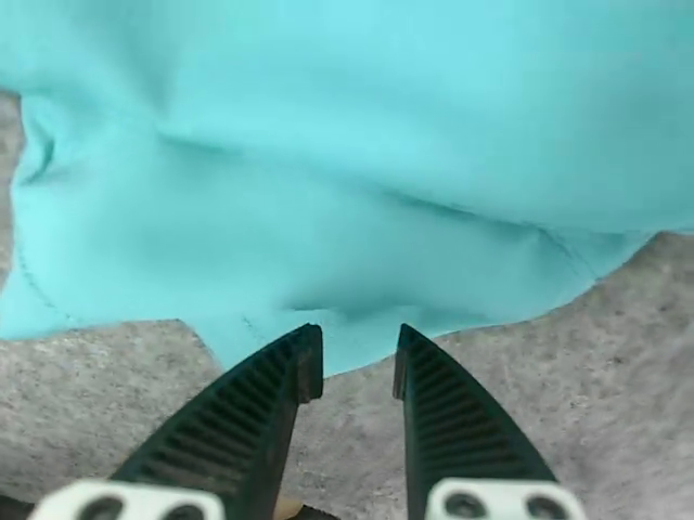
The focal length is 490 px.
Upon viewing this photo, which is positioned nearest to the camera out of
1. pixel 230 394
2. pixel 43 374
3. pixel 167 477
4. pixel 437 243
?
pixel 167 477

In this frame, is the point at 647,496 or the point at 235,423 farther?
the point at 647,496

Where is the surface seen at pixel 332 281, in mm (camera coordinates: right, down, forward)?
(-2, 7, 127)

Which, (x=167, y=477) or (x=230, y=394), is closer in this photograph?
(x=167, y=477)

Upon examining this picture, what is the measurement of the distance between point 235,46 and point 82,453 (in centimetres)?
15.3

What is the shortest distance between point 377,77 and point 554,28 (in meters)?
0.037

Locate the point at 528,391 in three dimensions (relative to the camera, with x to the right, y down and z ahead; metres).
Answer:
(0.056, 0.041, 0.149)

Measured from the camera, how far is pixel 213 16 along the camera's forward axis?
0.104 m

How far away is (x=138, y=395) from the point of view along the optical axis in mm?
161

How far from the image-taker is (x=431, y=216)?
12.5cm

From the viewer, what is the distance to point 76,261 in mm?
131

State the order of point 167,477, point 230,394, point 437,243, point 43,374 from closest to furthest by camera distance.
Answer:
point 167,477, point 230,394, point 437,243, point 43,374

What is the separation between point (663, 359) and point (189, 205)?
13.7 cm

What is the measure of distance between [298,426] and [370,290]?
62 millimetres

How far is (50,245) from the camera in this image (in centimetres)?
13.0

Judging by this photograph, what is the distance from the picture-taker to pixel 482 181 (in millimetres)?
114

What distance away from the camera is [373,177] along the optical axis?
11.8 cm

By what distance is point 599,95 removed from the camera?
0.337 ft

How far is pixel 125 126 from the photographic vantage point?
0.114m

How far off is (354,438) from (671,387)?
0.320 feet

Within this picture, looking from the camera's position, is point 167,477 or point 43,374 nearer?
point 167,477

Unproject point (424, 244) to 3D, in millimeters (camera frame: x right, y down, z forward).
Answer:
(21, -3, 126)

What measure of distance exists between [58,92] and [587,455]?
0.606 feet
